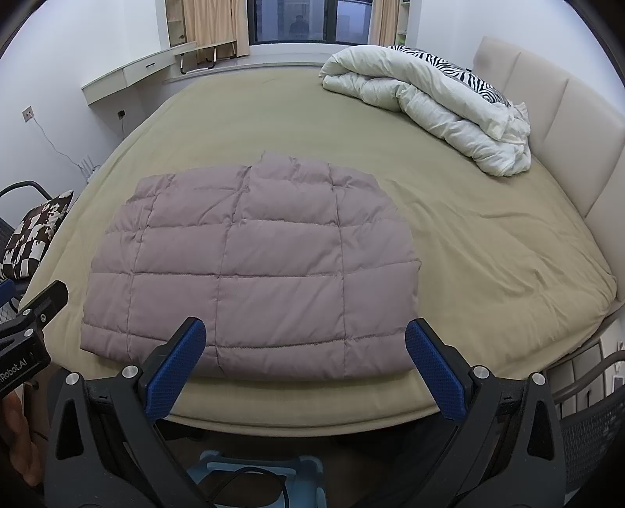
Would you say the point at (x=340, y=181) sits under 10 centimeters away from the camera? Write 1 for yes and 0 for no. 0
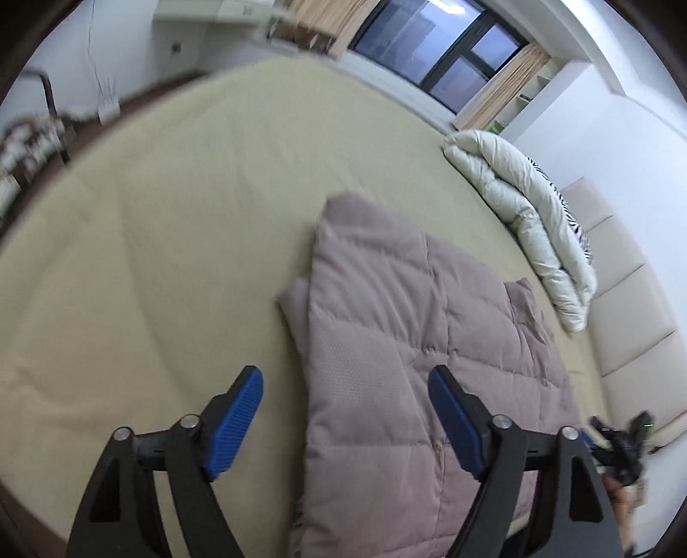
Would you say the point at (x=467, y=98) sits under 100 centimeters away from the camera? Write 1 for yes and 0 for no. 0
